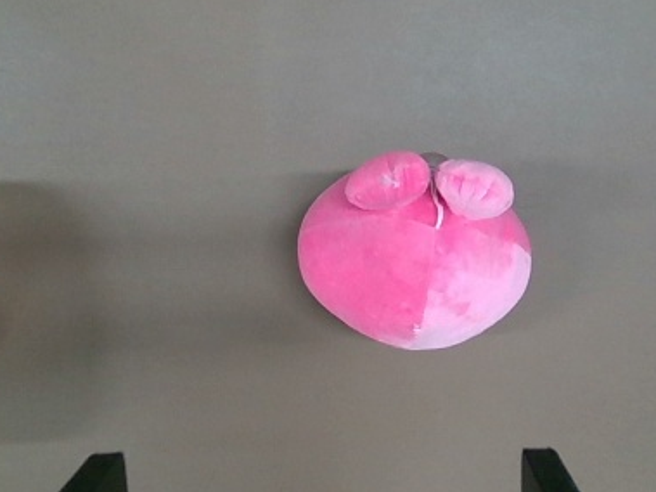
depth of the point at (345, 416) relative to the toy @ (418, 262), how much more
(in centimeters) 18.1
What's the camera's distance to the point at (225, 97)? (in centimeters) 61.3
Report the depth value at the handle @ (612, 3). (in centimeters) Not in frame
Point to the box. No box in view
